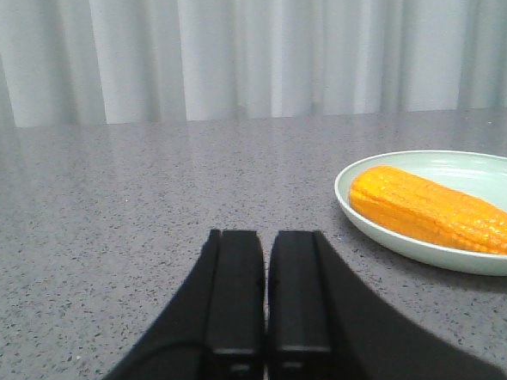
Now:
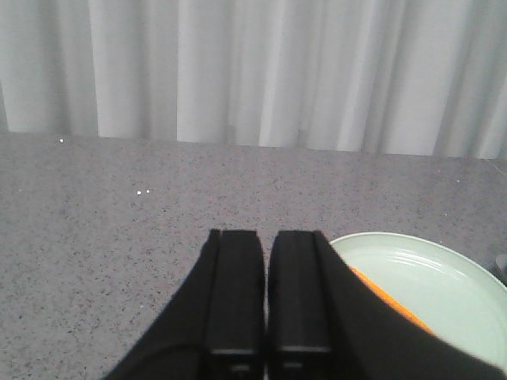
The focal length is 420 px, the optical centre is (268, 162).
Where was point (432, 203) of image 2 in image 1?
[465, 140]
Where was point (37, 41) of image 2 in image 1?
[39, 31]
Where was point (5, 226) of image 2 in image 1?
[7, 191]
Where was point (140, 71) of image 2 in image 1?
[143, 52]
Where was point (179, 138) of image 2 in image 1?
[188, 119]
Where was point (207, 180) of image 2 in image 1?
[220, 144]
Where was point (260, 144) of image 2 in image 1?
[273, 116]
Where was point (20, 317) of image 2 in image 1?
[18, 254]
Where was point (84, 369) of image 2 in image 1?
[88, 287]
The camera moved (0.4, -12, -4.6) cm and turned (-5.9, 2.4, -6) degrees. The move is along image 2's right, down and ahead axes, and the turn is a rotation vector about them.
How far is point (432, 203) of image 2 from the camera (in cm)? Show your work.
In image 1: (465, 140)
Lens distortion: small
With the camera's turn undone = (465, 140) rotated by (5.9, -2.4, 6) degrees = (449, 117)
Shift in y = 117 - 203 = -86 px
Pixels from centre = 117 - 162 = -45 px
Depth = (focal length × move down - pixels from centre × move ahead) / shift = (420 × (-12) - (-45) × (-4.6)) / (-86) = (-5040 - 207) / (-86) = -5247 / (-86) = 61.0 cm
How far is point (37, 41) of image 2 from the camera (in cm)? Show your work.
In image 1: (39, 31)
Lens distortion: small
With the camera's turn undone = (39, 31) rotated by (5.9, -2.4, 6) degrees = (24, -48)
Shift in y = -48 - 41 = -89 px
Pixels from centre = -48 - 162 = -210 px
Depth = (focal length × move down - pixels from centre × move ahead) / shift = (420 × (-12) - (-210) × (-4.6)) / (-89) = (-5040 - 966) / (-89) = -6006 / (-89) = 67.5 cm
